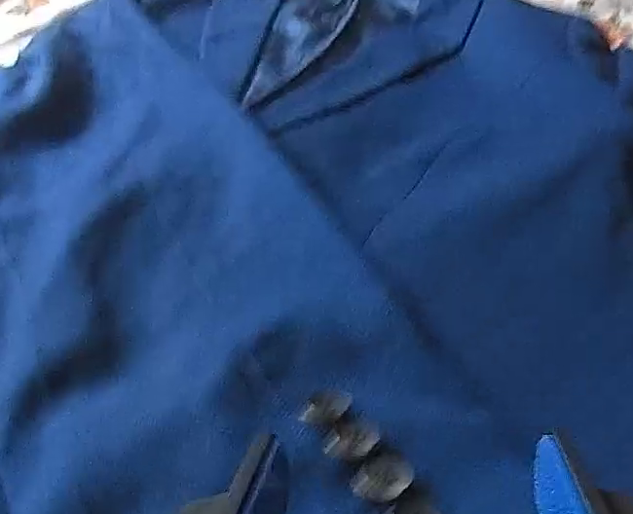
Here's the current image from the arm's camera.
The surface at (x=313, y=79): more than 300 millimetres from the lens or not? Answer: yes
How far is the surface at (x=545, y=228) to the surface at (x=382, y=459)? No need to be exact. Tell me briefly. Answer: About 120 millimetres apart.
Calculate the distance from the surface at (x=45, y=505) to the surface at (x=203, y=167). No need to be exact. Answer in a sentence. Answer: It's about 179 millimetres.
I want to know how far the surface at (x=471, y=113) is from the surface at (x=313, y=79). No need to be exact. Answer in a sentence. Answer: The distance is about 105 millimetres.
